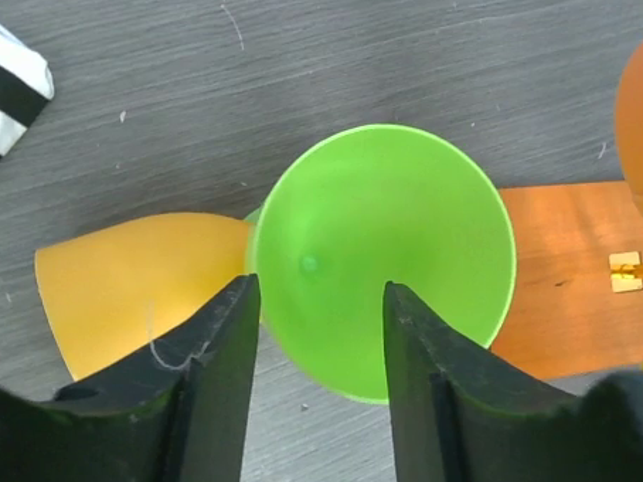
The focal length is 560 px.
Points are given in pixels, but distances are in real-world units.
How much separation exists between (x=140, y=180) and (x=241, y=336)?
21.1 cm

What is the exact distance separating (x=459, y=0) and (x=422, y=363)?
0.332 m

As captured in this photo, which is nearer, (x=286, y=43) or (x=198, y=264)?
(x=198, y=264)

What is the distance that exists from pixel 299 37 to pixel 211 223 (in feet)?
0.461

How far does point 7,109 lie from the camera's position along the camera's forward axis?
0.273 meters

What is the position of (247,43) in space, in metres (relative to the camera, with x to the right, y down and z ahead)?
(-0.044, -0.116, 0.324)

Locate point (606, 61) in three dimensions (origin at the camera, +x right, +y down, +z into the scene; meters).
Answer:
(0.203, -0.128, 0.386)

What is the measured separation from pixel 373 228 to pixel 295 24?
0.173 metres

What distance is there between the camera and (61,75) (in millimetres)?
298

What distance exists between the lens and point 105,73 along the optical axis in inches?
11.95

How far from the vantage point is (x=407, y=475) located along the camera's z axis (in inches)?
4.16

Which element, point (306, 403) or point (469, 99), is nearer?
point (306, 403)

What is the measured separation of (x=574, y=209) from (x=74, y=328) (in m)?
0.295

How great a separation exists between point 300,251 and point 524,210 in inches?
6.90

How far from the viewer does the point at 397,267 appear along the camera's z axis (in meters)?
0.219

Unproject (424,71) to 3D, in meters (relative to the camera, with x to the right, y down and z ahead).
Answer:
(0.066, -0.108, 0.351)

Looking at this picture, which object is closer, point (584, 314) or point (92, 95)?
point (92, 95)

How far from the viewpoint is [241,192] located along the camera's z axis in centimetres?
31.9

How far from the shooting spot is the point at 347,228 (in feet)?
0.731

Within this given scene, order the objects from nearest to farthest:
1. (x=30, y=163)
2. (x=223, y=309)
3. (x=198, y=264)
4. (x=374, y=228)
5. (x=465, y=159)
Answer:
(x=223, y=309) < (x=465, y=159) < (x=374, y=228) < (x=198, y=264) < (x=30, y=163)

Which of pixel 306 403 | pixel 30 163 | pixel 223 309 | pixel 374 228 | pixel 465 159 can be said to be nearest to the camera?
pixel 223 309

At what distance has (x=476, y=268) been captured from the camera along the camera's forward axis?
185mm

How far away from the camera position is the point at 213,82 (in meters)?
0.318
